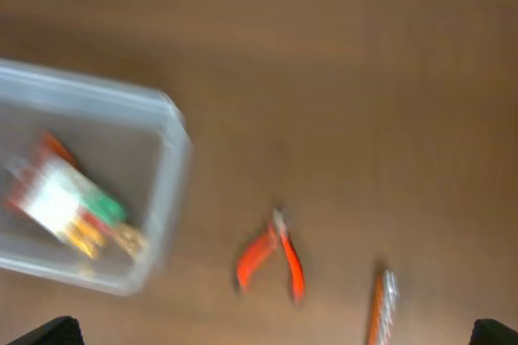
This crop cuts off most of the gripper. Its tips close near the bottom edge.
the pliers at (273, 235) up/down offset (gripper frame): down 16.9 centimetres
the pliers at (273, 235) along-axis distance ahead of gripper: 32.8 centimetres
